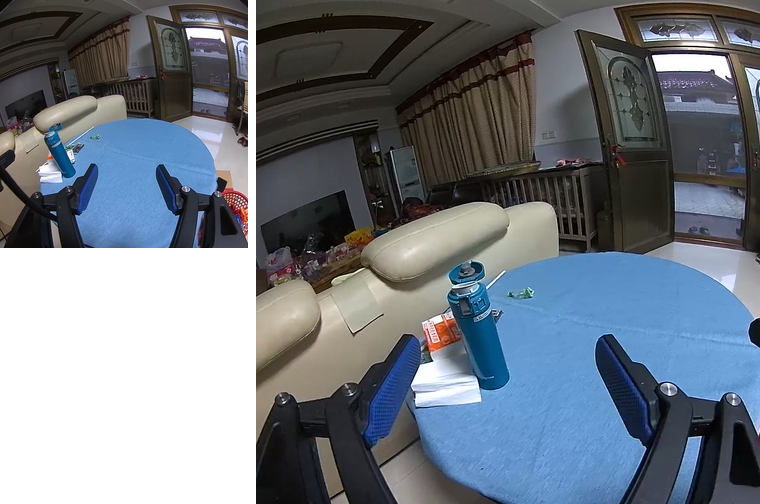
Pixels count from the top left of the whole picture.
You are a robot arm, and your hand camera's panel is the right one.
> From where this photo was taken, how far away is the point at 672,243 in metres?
The point at 672,243 has a depth from the camera of 2.353 m.
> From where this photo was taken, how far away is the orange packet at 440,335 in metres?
The orange packet at 440,335 has a depth from the camera of 0.501 m.
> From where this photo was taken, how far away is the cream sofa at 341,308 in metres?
The cream sofa at 341,308 has a depth from the camera of 0.535 m.
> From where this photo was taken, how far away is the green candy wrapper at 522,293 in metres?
The green candy wrapper at 522,293 has a depth from the camera of 0.752 m.
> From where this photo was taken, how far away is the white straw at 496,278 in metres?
The white straw at 496,278 has a depth from the camera of 0.879 m.
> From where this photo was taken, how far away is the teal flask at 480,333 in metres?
The teal flask at 480,333 has a depth from the camera of 0.385 m.
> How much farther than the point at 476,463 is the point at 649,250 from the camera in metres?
In this image, the point at 649,250 is behind the point at 476,463 by roughly 1.961 m.
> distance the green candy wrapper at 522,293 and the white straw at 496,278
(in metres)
The Euclidean distance from the green candy wrapper at 522,293 to the white straw at 496,278 measures 0.152 m.
